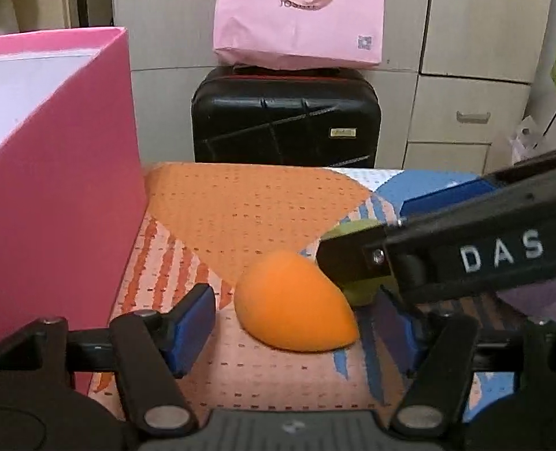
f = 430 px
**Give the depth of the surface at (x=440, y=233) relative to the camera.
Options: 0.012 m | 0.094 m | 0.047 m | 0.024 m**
0.094 m

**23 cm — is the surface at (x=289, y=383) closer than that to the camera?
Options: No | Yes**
Yes

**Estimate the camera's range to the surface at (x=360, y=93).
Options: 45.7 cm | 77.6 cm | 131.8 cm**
77.6 cm

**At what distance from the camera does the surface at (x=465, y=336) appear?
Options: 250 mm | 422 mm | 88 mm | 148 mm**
88 mm

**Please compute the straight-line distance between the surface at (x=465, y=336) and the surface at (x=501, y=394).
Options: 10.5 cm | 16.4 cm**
10.5 cm

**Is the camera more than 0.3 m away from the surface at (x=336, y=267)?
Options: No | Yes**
No

